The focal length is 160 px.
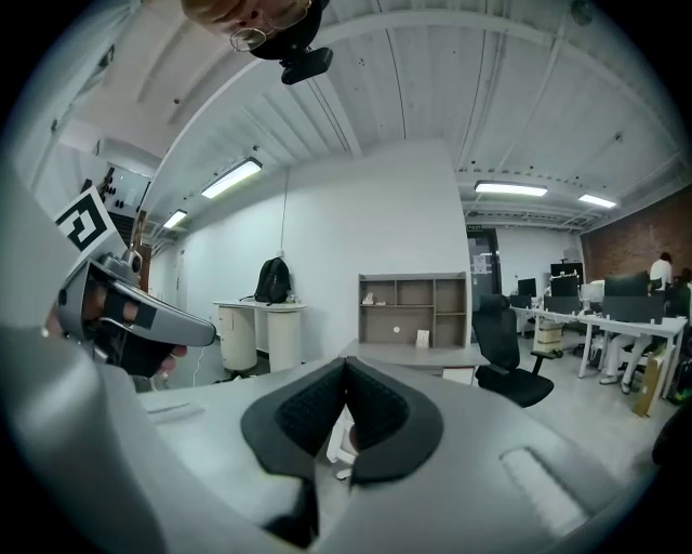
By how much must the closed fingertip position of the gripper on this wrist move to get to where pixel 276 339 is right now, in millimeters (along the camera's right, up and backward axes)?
(-578, -471, -1159)

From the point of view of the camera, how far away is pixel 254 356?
1.634 meters

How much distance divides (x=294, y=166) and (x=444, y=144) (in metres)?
1.948

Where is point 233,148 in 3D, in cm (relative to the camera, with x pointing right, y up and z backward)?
(-144.8, 164.2, -152.7)

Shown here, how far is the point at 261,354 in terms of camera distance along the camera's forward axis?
74.53 inches

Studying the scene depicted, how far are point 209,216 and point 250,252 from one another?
6.112 ft

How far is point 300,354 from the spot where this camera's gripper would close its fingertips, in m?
1.502

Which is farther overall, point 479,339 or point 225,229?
point 225,229

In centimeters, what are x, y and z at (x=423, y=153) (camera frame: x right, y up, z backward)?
(84.8, 136.0, -144.9)

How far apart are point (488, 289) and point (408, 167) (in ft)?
12.347

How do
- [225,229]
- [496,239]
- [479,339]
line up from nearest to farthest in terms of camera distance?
[479,339]
[225,229]
[496,239]

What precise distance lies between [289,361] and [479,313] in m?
1.771

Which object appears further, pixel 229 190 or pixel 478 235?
pixel 478 235

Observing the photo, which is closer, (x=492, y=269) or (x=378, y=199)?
(x=378, y=199)

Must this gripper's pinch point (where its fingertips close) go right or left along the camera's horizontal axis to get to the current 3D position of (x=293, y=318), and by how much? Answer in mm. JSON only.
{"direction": "left", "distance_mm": 443}

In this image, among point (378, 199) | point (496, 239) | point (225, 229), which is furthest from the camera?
point (496, 239)

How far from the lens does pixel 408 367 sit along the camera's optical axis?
925 millimetres

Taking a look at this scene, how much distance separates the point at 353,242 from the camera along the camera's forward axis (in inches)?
63.18

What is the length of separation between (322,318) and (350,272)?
0.562 meters

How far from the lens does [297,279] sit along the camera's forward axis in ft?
5.870

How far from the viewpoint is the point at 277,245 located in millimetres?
1941

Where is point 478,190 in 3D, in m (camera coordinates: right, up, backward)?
(1.802, 1.170, -1.718)

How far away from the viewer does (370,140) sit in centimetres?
163.4

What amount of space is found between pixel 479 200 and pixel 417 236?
2.414 meters

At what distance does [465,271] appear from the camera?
47.63 inches

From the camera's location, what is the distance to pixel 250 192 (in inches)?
89.83

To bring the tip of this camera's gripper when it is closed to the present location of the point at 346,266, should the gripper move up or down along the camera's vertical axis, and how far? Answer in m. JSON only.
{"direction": "up", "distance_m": 0.153}
